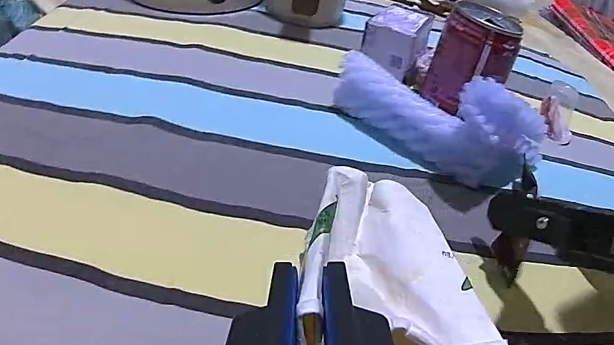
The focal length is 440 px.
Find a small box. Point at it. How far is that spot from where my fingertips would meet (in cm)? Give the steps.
Where the fingertips would meet: at (312, 274), depth ≈ 13.1 cm
Small box: at (395, 38), depth ≈ 28.7 cm
Ahead = object depth − fingertip depth = 28.7 − 13.1 = 15.6 cm
Right of the fingertips ≈ 5.6 cm
Down from the fingertips ≈ -11.7 cm
Distance = √(ahead² + right² + down²) = √(15.6² + 5.6² + (-11.7)²) = 20.3 cm
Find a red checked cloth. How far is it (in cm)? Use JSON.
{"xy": [590, 28], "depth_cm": 90.5}
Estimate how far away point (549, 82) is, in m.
0.426
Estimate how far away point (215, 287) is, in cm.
16.4
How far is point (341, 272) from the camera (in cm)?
11.1
